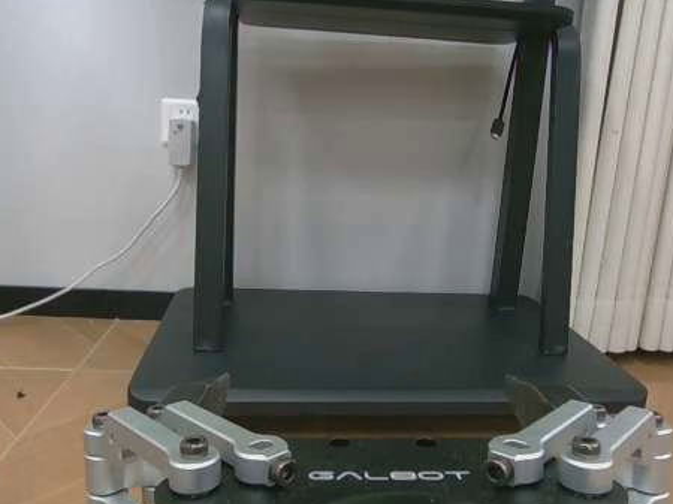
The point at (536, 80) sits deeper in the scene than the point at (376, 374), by 0.184 m.
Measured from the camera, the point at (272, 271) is 1.165 m away.
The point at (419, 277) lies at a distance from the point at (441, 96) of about 0.356 m.
